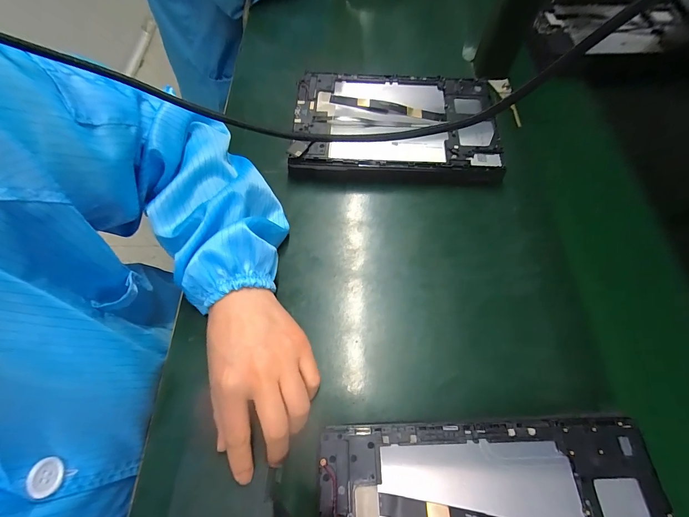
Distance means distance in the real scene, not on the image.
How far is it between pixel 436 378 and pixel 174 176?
296mm

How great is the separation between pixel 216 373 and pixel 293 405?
6.1 centimetres

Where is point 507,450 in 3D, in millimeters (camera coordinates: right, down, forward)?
(122, 144, 236)

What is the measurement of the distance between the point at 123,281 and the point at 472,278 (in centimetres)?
31.9

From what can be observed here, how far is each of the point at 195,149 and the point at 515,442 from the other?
366 millimetres

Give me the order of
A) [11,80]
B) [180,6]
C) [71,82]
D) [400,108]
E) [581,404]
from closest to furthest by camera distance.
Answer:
[11,80]
[71,82]
[581,404]
[400,108]
[180,6]

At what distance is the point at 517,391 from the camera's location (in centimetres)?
26.9

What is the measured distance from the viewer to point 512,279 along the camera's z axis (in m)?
0.32

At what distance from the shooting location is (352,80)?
40.7 centimetres

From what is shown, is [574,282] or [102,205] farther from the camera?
[574,282]

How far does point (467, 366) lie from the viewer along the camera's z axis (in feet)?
0.93

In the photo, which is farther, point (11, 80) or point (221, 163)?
point (221, 163)

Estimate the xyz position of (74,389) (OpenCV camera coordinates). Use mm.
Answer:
(-172, 83, 200)

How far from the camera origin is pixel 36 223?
18.6 cm

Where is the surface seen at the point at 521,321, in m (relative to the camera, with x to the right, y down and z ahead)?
(0.170, 0.061, 0.304)

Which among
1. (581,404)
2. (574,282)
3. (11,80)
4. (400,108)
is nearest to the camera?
(11,80)

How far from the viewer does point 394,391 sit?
0.27m

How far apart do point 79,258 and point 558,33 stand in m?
0.65

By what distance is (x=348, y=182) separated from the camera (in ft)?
1.19

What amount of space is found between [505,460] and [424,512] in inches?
2.77

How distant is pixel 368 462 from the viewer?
0.23m

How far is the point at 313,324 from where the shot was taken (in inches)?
11.85

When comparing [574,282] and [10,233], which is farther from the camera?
[574,282]
